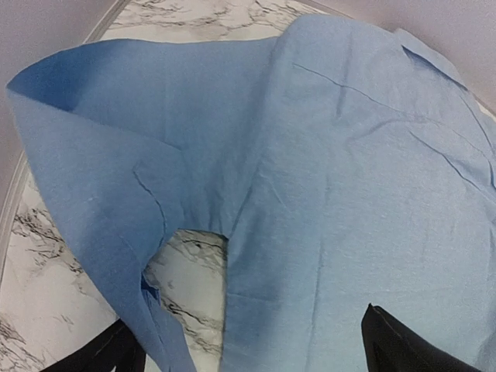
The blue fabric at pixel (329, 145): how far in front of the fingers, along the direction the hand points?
17.1 centimetres

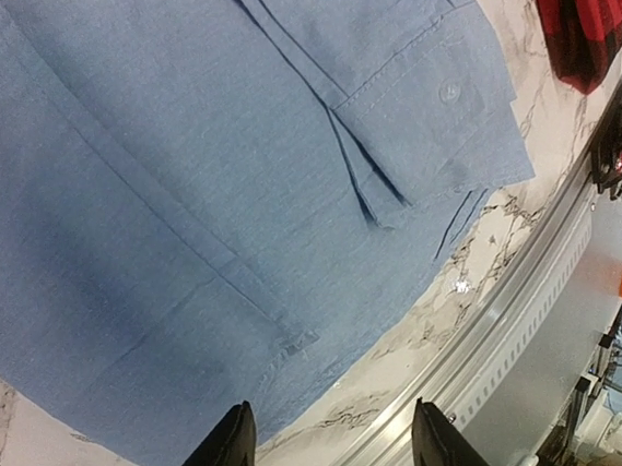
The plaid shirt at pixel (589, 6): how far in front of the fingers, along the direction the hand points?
15.7 centimetres

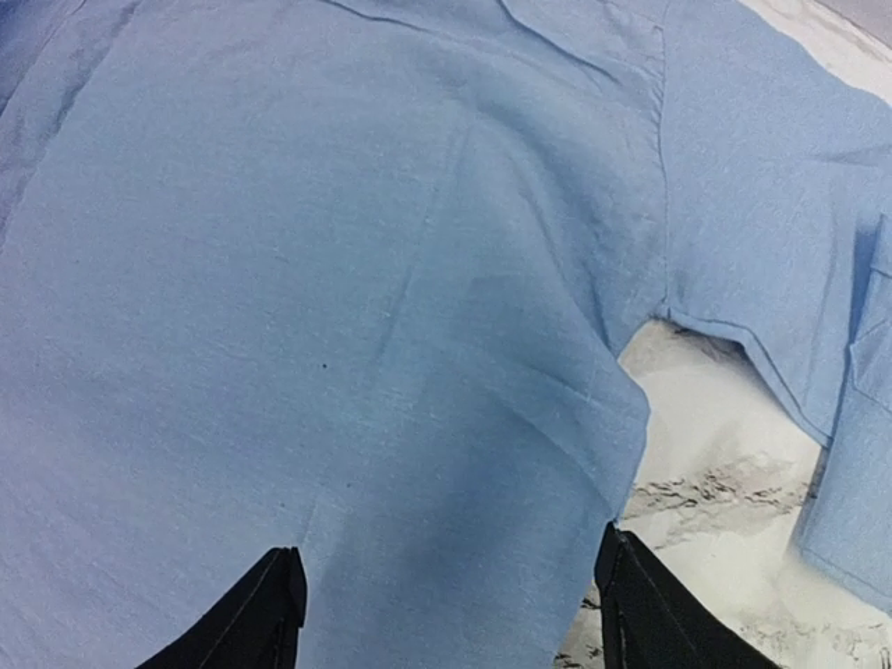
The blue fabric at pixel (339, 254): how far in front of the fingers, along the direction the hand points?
11.1 centimetres

